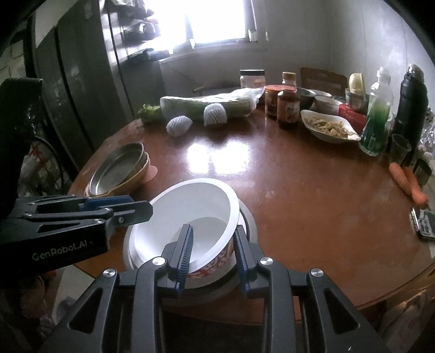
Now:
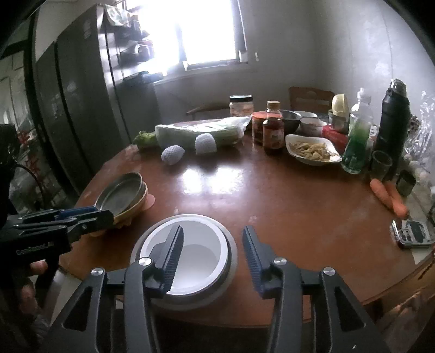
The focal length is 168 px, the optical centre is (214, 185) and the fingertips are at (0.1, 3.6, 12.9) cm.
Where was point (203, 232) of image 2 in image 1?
[212, 204]
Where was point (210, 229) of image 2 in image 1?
[220, 203]
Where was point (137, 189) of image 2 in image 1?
[137, 160]
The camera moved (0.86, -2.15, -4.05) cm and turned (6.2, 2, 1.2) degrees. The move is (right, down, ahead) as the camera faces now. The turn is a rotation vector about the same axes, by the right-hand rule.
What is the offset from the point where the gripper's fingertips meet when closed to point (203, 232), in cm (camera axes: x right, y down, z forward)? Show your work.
In image 1: (212, 204)
Lens distortion: small
Corrected for the turn = (212, 204) rotated by (-6.2, -2, -1.2) degrees = (207, 223)
Parallax in y = 223 - 232 = -9 px, too small to triangulate
Estimated depth ≈ 22.2 cm
Right of the camera ≈ -1.6 cm
Down from the camera ≈ 6.3 cm
Offset = (right, down, depth) - fingertips = (-1.6, 6.3, 22.2) - (0.1, 3.6, 12.9) = (-1.7, 2.7, 9.3) cm
Between the fingers? no
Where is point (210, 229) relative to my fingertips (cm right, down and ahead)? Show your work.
In image 1: (220, 203)
Lens distortion: small
Corrected for the turn = (220, 203) rotated by (-6.2, -2, -1.2) degrees = (215, 222)
Parallax in y = 222 - 229 = -7 px, too small to triangulate
Estimated depth ≈ 20.9 cm
Right of the camera ≈ -0.6 cm
Down from the camera ≈ 5.6 cm
Offset = (right, down, depth) - fingertips = (-0.6, 5.6, 20.9) - (0.1, 3.6, 12.9) = (-0.7, 2.0, 8.0) cm
Between the fingers? no
